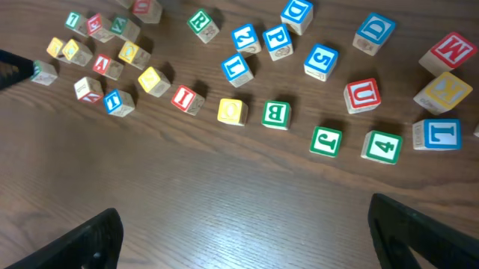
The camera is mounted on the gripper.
[request] Should a rope on the wooden cube near (454, 49) be pulled leftwards to centre it in the frame?
Options: no | yes
[reply] yes
[request] When laying out callouts, which side of the block near (447, 90), left or right, is nearer the gripper?
Options: left | right
[reply] left
